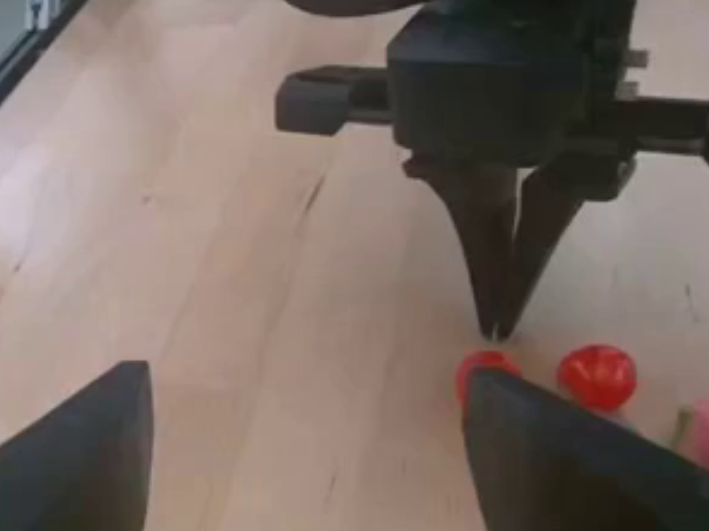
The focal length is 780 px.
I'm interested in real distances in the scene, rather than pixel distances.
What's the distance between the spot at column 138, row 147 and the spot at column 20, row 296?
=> ~12.6 cm.
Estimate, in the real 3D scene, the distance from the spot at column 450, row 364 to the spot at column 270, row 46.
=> ~29.2 cm.
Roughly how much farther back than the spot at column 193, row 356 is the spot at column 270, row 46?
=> ~19.5 cm.
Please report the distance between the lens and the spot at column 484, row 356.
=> ~31.9 cm.
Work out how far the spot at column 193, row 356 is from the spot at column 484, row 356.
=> ~12.0 cm.
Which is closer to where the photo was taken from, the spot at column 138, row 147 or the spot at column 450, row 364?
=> The spot at column 450, row 364.
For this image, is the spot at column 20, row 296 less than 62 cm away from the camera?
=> Yes.
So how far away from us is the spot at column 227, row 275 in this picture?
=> ~36.7 cm.
